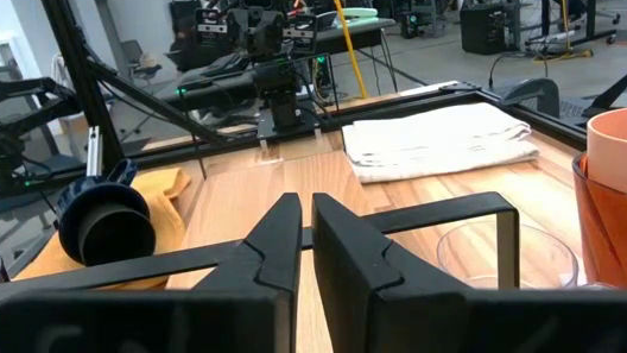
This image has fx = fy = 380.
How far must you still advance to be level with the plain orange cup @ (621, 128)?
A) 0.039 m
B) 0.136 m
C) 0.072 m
B
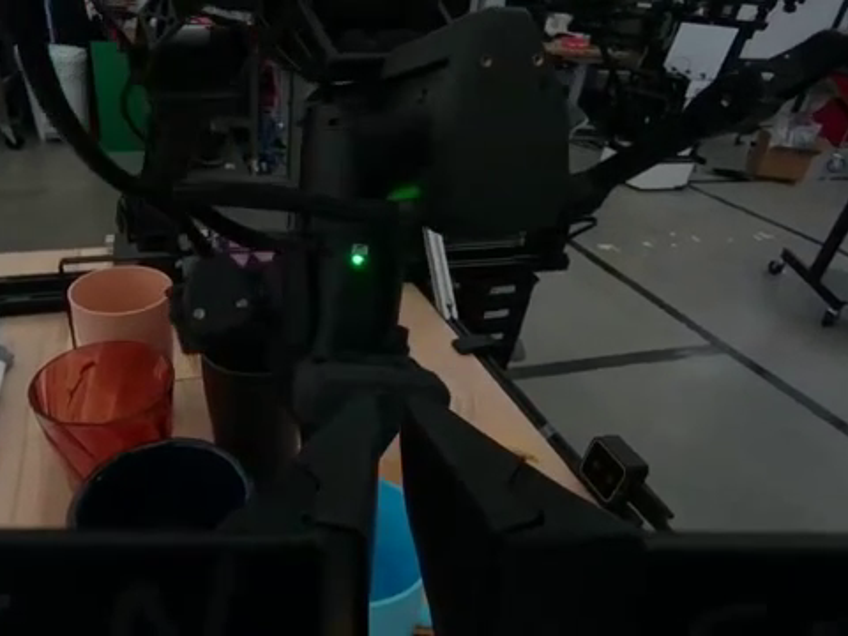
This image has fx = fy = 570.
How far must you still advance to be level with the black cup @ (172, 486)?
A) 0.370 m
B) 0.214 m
B
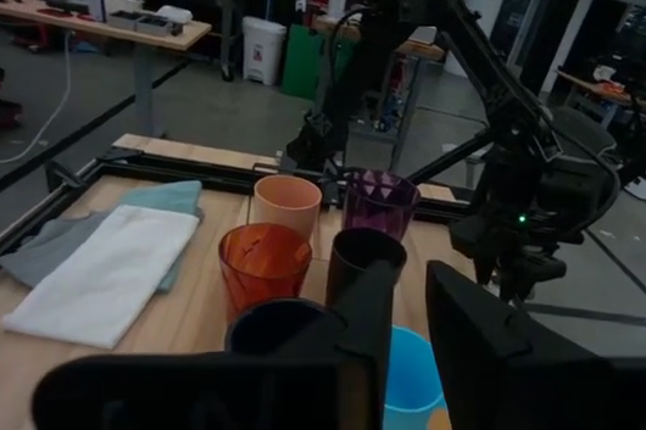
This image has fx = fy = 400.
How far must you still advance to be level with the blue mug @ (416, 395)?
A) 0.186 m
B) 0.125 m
A
